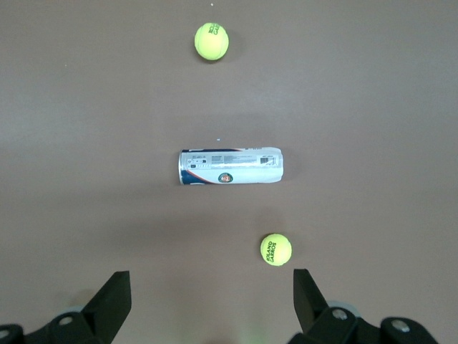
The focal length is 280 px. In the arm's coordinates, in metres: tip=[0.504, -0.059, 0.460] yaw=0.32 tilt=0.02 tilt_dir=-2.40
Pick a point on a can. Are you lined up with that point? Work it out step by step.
Can: pixel (231, 165)
Spot straight below the gripper: (226, 178)
Offset right in the image ≈ 0.010 m
Offset up in the image ≈ 0.027 m
Image right, in the arm's axes = (cos(yaw), sin(yaw)) = (cos(0.32), sin(0.32)) = (0.949, 0.315)
Image up, in the arm's axes = (-sin(yaw), cos(yaw)) = (-0.315, 0.949)
Move = offset right × image right + offset up × image up = 0.010 × (0.949, 0.315) + 0.027 × (-0.315, 0.949) = (0.001, 0.029) m
Goal = tip + move = (0.504, -0.059) + (0.001, 0.029) = (0.505, -0.030) m
Length of the move = √(0.001² + 0.029²) = 0.029 m
Lined up (within 0.02 m)? 0.029 ≥ 0.02, so no
